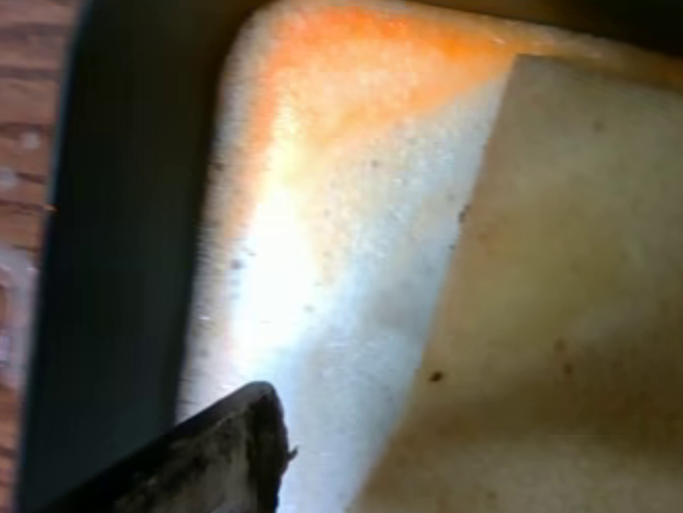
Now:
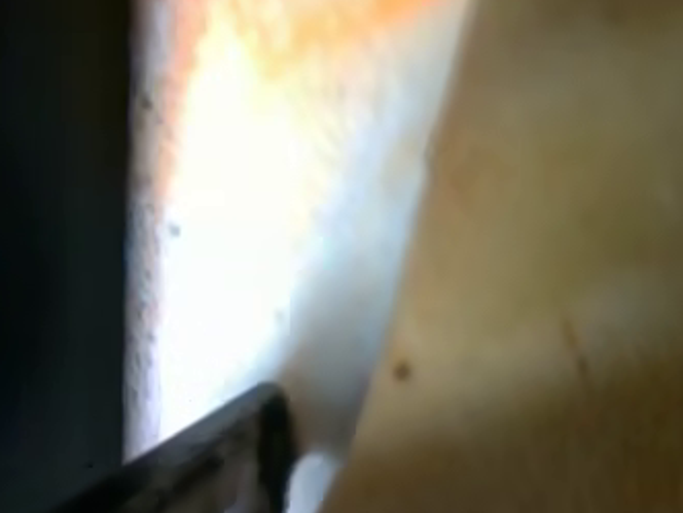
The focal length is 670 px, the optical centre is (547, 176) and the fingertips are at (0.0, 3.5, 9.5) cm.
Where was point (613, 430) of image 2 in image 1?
[589, 418]
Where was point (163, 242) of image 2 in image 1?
[225, 274]
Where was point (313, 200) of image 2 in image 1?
[346, 244]
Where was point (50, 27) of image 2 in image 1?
[164, 110]
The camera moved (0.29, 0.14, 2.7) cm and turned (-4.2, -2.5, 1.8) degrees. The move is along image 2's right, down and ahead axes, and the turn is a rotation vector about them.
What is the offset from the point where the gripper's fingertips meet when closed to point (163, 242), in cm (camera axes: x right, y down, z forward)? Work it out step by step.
Same point in image 1: (225, 274)
Lens distortion: small
Corrected for the turn = (225, 274) rotated by (4.2, 2.5, -1.8) degrees = (265, 232)
Shift in x = 265 − 163 = 102 px
Pixels from centre = 265 − 547 = -282 px
Depth = (focal length × move right − pixels from centre × move ahead) ÷ shift = (670 × 0.29 − (-282) × 2.7) ÷ 102 = (194.3 − (-761.4)) ÷ 102 = 955.7 ÷ 102 = 9.4 cm
Right of the camera = (x − centre x) × depth ÷ focal length = (163 − 547) × 9.4 ÷ 670 = -5.4 cm
Down from the camera = (y − centre y) × depth ÷ focal length = (242 − 176) × 9.4 ÷ 670 = 0.9 cm
From the fingertips = (right, down, depth) − fingertips = (-5.4, 0.9, 9.4) − (0.0, 3.5, 9.5) = (-5.4, -2.6, -0.1) cm
Between the fingers? no
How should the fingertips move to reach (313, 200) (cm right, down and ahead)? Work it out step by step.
Same point in image 1: (346, 244)
Lens distortion: small
Corrected for the turn = (346, 244) rotated by (4.2, 2.5, -1.8) degrees = (380, 200)
Shift in x = 380 − 313 = 67 px
Pixels from centre = 380 − 547 = -167 px
Depth = (focal length × move right − pixels from centre × move ahead) ÷ shift = (670 × 0.29 − (-167) × 2.7) ÷ 67 = (194.3 − (-450.9)) ÷ 67 = 645.2 ÷ 67 = 9.6 cm
Right of the camera = (x − centre x) × depth ÷ focal length = (313 − 547) × 9.6 ÷ 670 = -3.4 cm
Down from the camera = (y − centre y) × depth ÷ focal length = (200 − 176) × 9.6 ÷ 670 = 0.3 cm
From the fingertips = (right, down, depth) − fingertips = (-3.4, 0.3, 9.6) − (0.0, 3.5, 9.5) = (-3.4, -3.2, 0.1) cm
Between the fingers? no
